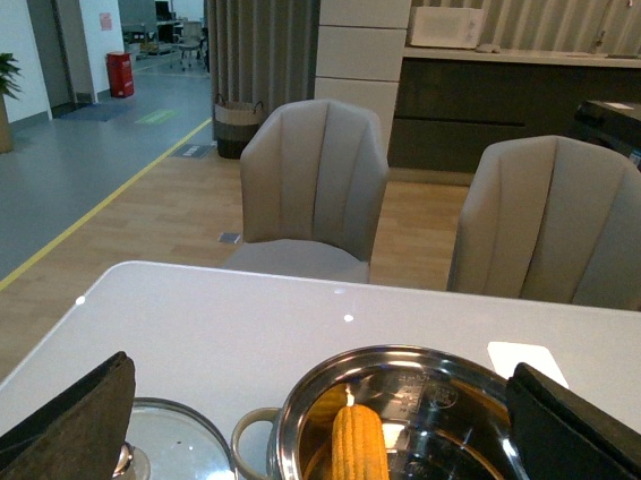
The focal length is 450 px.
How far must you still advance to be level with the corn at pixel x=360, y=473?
14.9cm

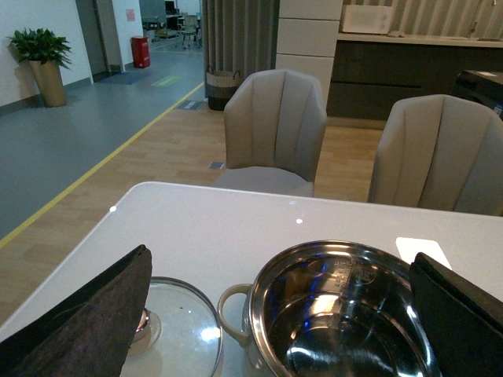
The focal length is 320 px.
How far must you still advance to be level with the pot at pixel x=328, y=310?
22.0cm

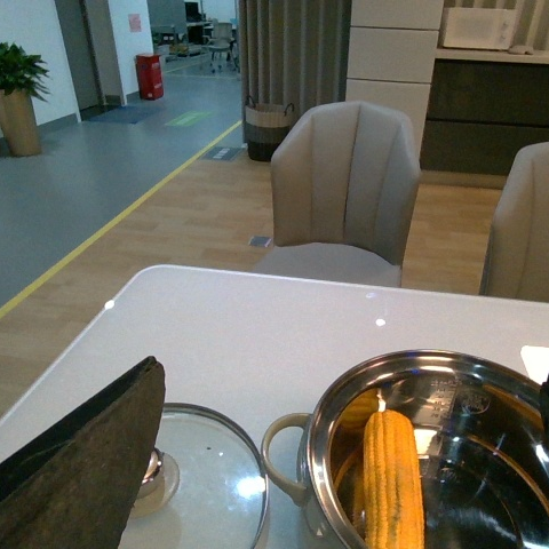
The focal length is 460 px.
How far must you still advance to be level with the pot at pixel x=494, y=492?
18.5cm

